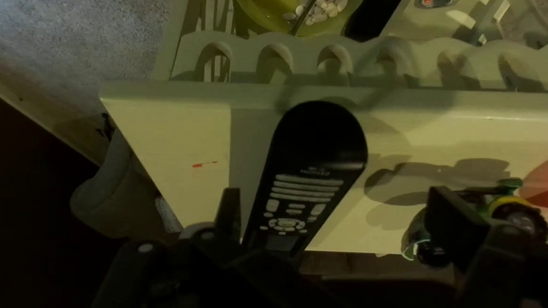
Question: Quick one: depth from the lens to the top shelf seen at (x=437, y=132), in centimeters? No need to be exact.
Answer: 19cm from the camera.

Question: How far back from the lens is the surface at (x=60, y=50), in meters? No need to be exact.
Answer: Maybe 1.70m.

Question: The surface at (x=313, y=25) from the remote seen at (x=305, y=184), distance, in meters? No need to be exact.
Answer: Estimated: 0.40m.

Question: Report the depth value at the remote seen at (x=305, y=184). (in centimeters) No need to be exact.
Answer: About 19cm.

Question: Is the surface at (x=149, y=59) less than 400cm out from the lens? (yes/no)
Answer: Yes

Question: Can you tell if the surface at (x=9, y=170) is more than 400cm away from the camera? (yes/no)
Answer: No

